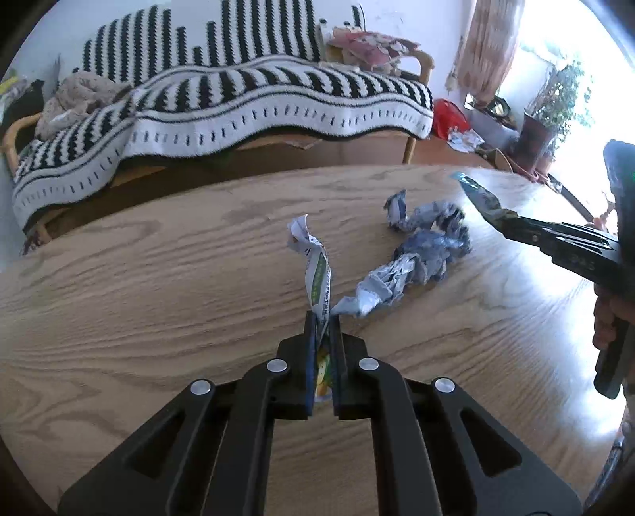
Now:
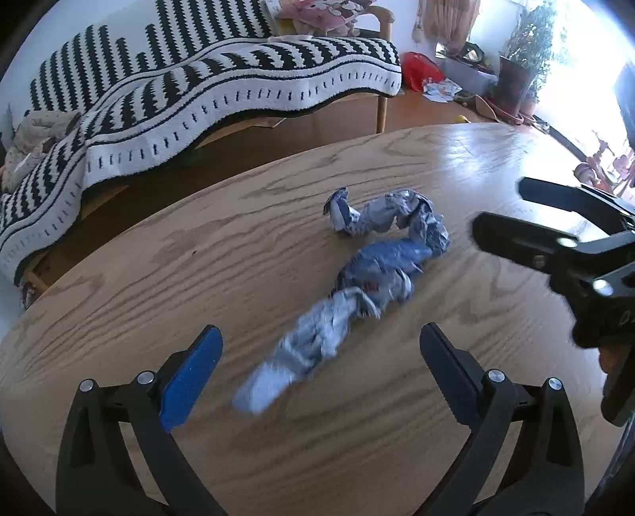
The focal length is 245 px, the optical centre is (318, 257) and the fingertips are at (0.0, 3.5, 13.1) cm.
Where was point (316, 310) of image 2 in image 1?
[388, 264]
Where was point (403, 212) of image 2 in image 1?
[444, 215]
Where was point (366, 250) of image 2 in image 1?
[419, 233]
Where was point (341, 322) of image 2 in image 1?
[405, 275]
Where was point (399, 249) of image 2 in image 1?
[442, 237]
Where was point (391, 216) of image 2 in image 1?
[435, 218]
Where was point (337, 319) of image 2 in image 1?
[404, 271]
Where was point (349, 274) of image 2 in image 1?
[407, 247]
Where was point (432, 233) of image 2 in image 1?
[462, 235]
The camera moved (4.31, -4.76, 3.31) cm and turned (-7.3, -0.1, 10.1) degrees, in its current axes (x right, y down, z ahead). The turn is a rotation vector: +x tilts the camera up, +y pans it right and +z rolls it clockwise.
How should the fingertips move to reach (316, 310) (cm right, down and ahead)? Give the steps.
Same point in image 1: (388, 264)
Lens distortion: small
Corrected for the turn = (388, 264) rotated by (7.3, 0.1, -10.1) degrees = (386, 220)
Disparity in y = 220 − 310 = -90 px
Pixels from centre = 220 − 257 = -37 px
Depth = (focal length × move down − pixels from centre × move ahead) / disparity = (245 × (-4.76) − (-37) × 3.31) / (-90) = (-1166.2 − (-122.47)) / (-90) = -1043.73 / (-90) = 11.6 cm
Right of the camera = (x − centre x) × depth / focal length = (316 − 318) × 11.6 / 245 = -0.1 cm
Down from the camera = (y − centre y) × depth / focal length = (310 − 257) × 11.6 / 245 = 2.5 cm
From the fingertips = (right, down, depth) − fingertips = (-0.1, 2.5, 11.6) − (0.0, 3.5, 13.1) = (-0.1, -1.0, -1.5) cm
Is that point where the fingertips would close? maybe
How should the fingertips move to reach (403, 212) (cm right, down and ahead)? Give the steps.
Same point in image 1: (444, 215)
Lens distortion: too large to triangulate
Depth ≈ 13.8 cm
Right of the camera ≈ 5.1 cm
Down from the camera ≈ -2.7 cm
From the fingertips = (right, down, depth) − fingertips = (5.1, -2.7, 13.8) − (0.0, 3.5, 13.1) = (5.1, -6.2, 0.7) cm
Is that point where the fingertips would close? no
